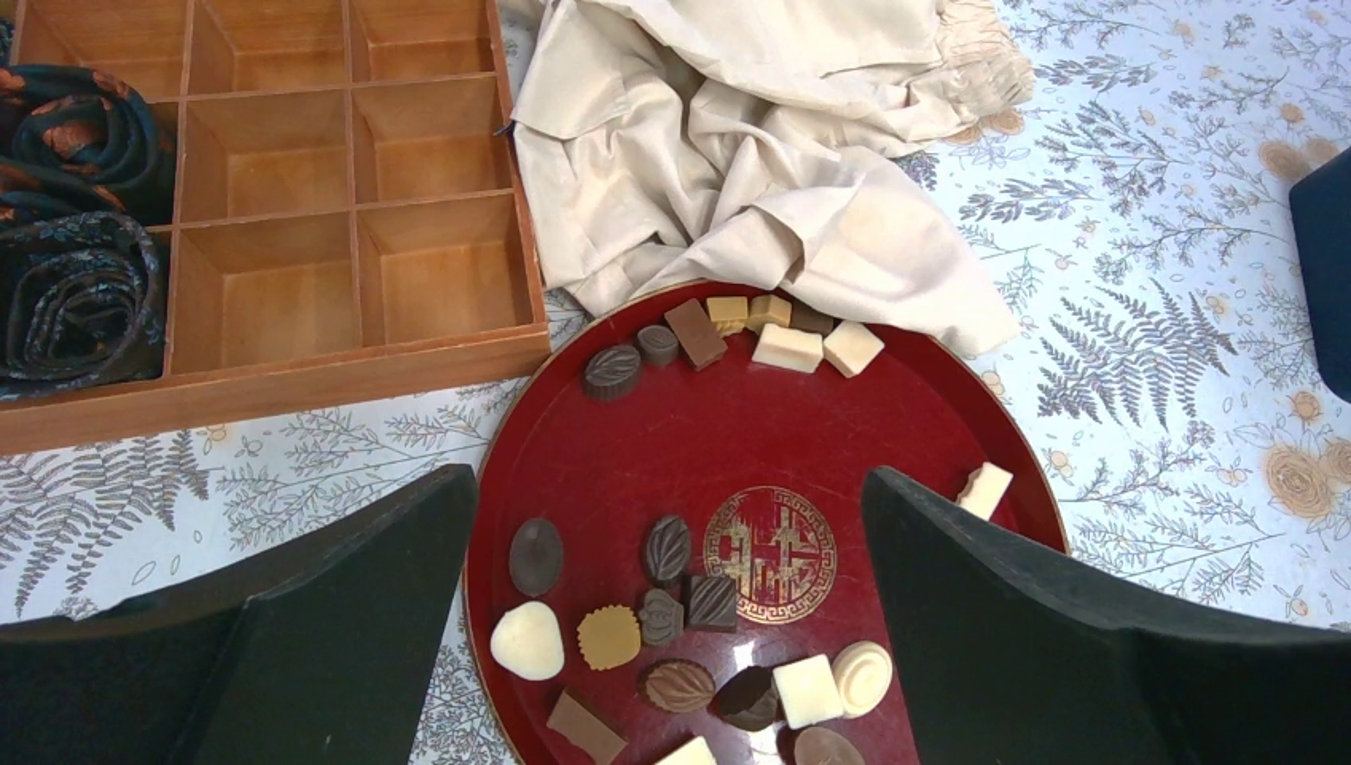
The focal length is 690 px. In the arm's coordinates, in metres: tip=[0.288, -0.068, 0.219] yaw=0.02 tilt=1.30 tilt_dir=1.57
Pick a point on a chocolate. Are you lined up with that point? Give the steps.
Chocolate: pixel (537, 542)
Spot straight below the gripper: (633, 598)
Error right in the image ≈ -0.047 m
Error up in the image ≈ 0.023 m
Image right, in the arm's axes = (cos(yaw), sin(yaw)) = (cos(0.02), sin(0.02)) = (1.000, 0.020)
Image up, in the arm's axes = (-sin(yaw), cos(yaw)) = (-0.020, 1.000)
Move = error right · image right + error up · image up = -0.047 · (1.000, 0.020) + 0.023 · (-0.020, 1.000) = (-0.047, 0.022) m
Goal = tip + move = (0.288, -0.068) + (-0.047, 0.022) = (0.241, -0.046) m
Length of the move = √((-0.047)² + 0.022²) = 0.052 m
Lined up (within 0.02 m)? 0.052 ≥ 0.02, so no
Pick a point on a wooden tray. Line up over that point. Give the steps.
Wooden tray: pixel (743, 445)
Spot straight below the gripper: (633, 598)
Error right in the image ≈ 0.057 m
Error up in the image ≈ 0.082 m
Image right, in the arm's axes = (cos(yaw), sin(yaw)) = (cos(0.02), sin(0.02)) = (1.000, 0.020)
Image up, in the arm's axes = (-sin(yaw), cos(yaw)) = (-0.020, 1.000)
Move = error right · image right + error up · image up = 0.057 · (1.000, 0.020) + 0.082 · (-0.020, 1.000) = (0.055, 0.083) m
Goal = tip + move = (0.288, -0.068) + (0.055, 0.083) = (0.343, 0.015) m
Length of the move = √(0.055² + 0.083²) = 0.100 m
Lined up to begin with (within 0.02 m)? 0.100 ≥ 0.02, so no
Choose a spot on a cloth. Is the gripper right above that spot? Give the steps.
Cloth: pixel (82, 262)
Spot straight below the gripper: (633, 598)
Error right in the image ≈ -0.271 m
Error up in the image ≈ 0.143 m
Image right, in the arm's axes = (cos(yaw), sin(yaw)) = (cos(0.02), sin(0.02)) = (1.000, 0.020)
Image up, in the arm's axes = (-sin(yaw), cos(yaw)) = (-0.020, 1.000)
Move = error right · image right + error up · image up = -0.271 · (1.000, 0.020) + 0.143 · (-0.020, 1.000) = (-0.274, 0.138) m
Goal = tip + move = (0.288, -0.068) + (-0.274, 0.138) = (0.014, 0.070) m
Length of the move = √((-0.274)² + 0.138²) = 0.307 m
Lined up (within 0.02 m)? 0.307 ≥ 0.02, so no
